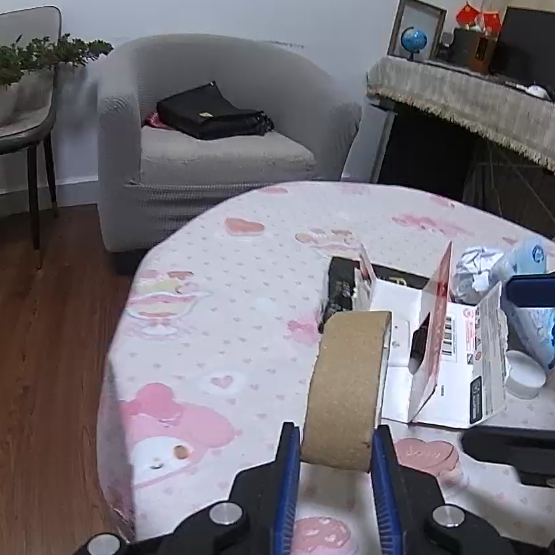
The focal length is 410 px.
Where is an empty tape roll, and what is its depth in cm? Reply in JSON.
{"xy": [349, 388], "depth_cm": 12.0}
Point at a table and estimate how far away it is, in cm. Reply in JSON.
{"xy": [205, 318], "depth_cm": 20.7}
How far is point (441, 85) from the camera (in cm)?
119.1
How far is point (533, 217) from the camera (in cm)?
143.6
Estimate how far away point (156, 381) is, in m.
0.167
